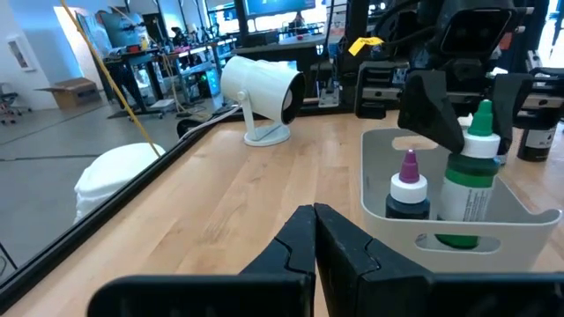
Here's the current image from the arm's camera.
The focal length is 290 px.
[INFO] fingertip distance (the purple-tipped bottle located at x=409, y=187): 6 in
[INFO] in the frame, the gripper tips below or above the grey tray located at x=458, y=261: above
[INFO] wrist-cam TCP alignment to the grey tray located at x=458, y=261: 5 in to the right and 4 in down
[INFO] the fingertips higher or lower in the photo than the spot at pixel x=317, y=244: higher
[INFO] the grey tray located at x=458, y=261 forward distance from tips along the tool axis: 4 in
